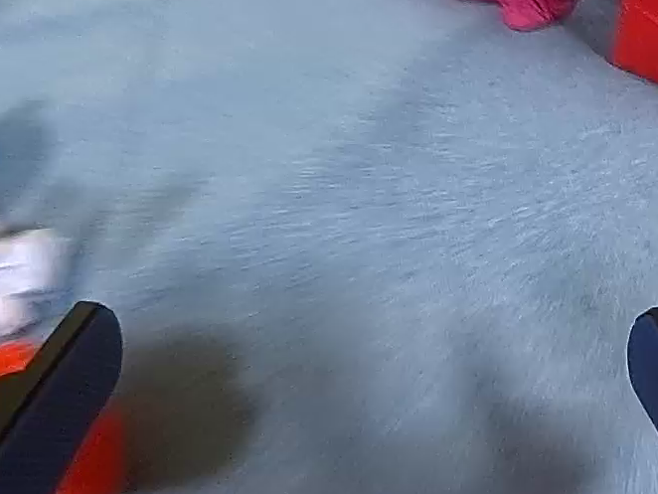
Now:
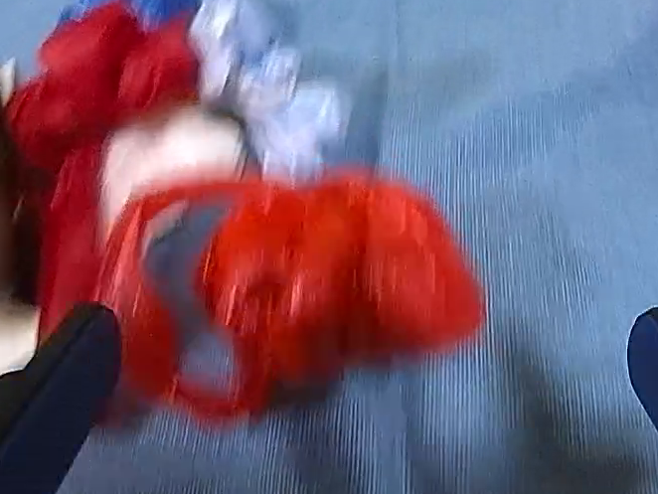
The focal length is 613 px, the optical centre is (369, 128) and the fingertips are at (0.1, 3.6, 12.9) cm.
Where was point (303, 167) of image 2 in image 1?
[12, 322]
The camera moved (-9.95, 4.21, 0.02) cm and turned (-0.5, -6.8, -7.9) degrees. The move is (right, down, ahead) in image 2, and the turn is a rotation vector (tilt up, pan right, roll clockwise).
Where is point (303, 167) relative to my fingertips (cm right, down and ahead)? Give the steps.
In image 1: (12, 322)
Lens distortion: too large to triangulate
Depth by eye ≈ 21.2 cm
Right of the camera = (x − centre x) × depth ÷ focal length = (303 − 369) × 21.2 ÷ 613 = -2.3 cm
Down from the camera = (y − centre y) × depth ÷ focal length = (167 − 128) × 21.2 ÷ 613 = 1.3 cm
From the fingertips = (right, down, depth) − fingertips = (-2.3, 1.3, 21.2) − (0.1, 3.6, 12.9) = (-2.4, -2.3, 8.3) cm
Between the fingers? no
